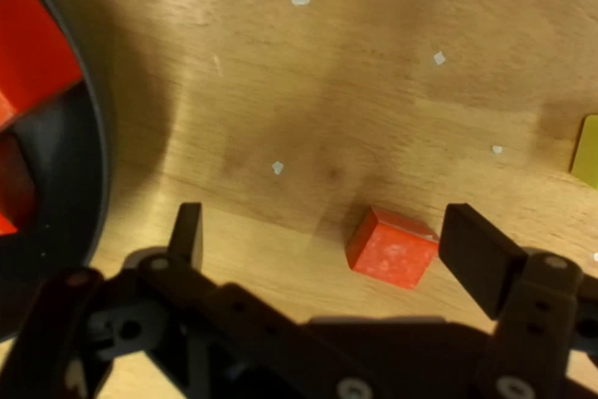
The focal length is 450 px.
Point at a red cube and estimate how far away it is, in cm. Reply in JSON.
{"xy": [394, 249], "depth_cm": 19.8}
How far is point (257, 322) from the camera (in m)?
0.086
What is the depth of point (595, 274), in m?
0.219
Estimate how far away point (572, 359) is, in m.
0.240
